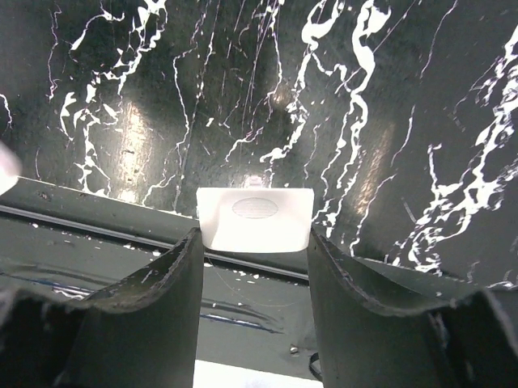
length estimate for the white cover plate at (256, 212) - 4.9 centimeters
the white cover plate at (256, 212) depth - 13.7 centimeters
